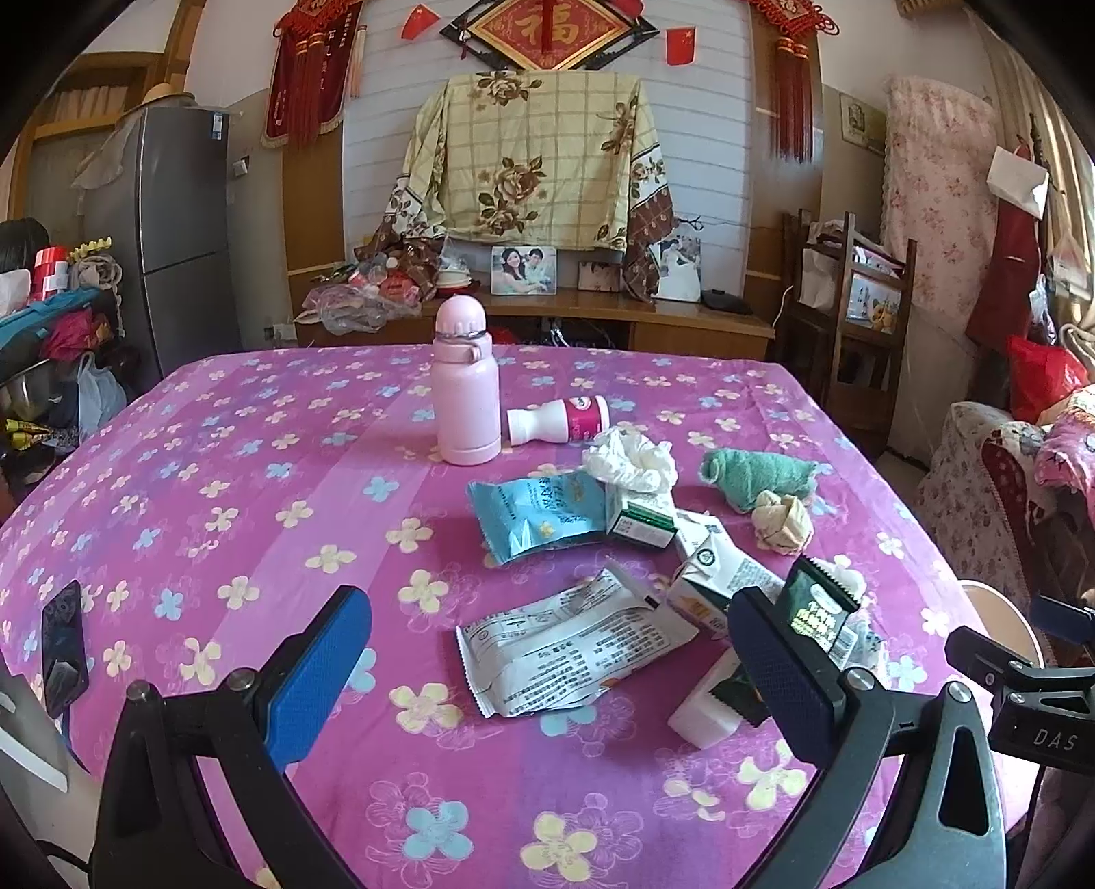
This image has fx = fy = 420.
Reading the image line by line, starting at the top like a page of text, which of the silver wrapper or the pink bottle @ (466, 390) comes earlier?
A) the pink bottle
B) the silver wrapper
A
Would the camera flash's light be stronger by the time it reached the silver wrapper than at the pink bottle @ (466, 390)?
A) no
B) yes
B
